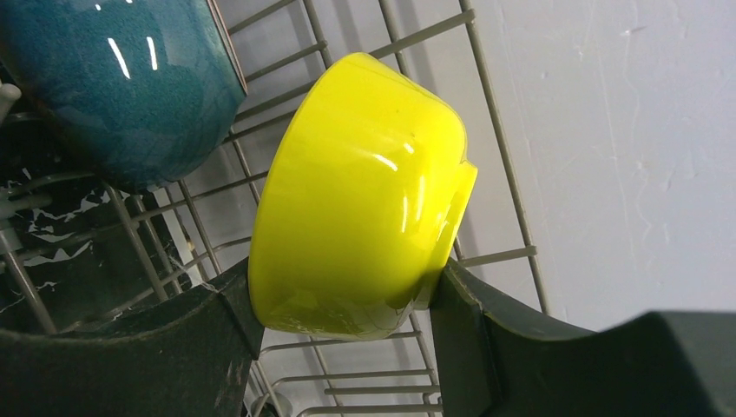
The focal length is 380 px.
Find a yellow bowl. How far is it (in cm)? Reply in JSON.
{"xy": [364, 192], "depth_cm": 10.3}
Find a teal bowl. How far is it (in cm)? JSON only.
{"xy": [112, 78], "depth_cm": 14.9}
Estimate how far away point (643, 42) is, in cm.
17.2
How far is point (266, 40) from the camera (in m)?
0.221
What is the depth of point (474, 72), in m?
0.196
